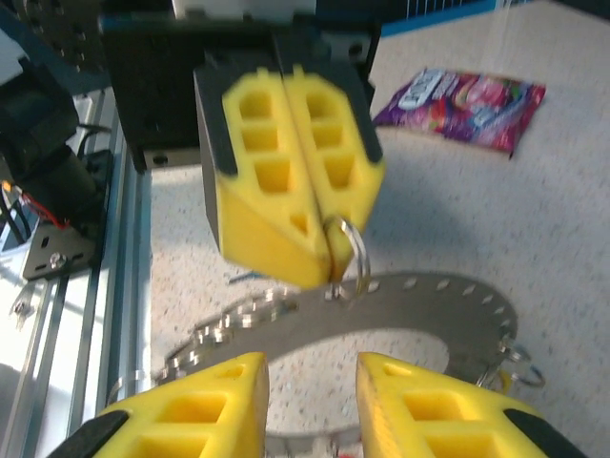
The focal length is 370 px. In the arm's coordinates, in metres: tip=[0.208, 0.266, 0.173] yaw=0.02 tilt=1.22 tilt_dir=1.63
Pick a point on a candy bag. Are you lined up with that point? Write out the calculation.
Candy bag: pixel (479, 109)
Where the gripper would land if lowered straight down: below the image
Offset right in the image ~ 0.173 m
Offset up in the image ~ 0.334 m
Image right, in the arm's axes = (cos(yaw), sin(yaw)) = (cos(0.02), sin(0.02)) = (1.000, 0.020)
Image up, in the arm's axes = (-sin(yaw), cos(yaw)) = (-0.020, 1.000)
Move = offset right * image right + offset up * image up = 0.173 * (1.000, 0.020) + 0.334 * (-0.020, 1.000) = (0.166, 0.337) m
Goal = tip + move = (0.208, 0.266) + (0.166, 0.337) = (0.374, 0.603) m
Distance to move = sqrt(0.166**2 + 0.337**2) = 0.376 m
Lined up (within 0.02 m)? 0.376 >= 0.02, so no
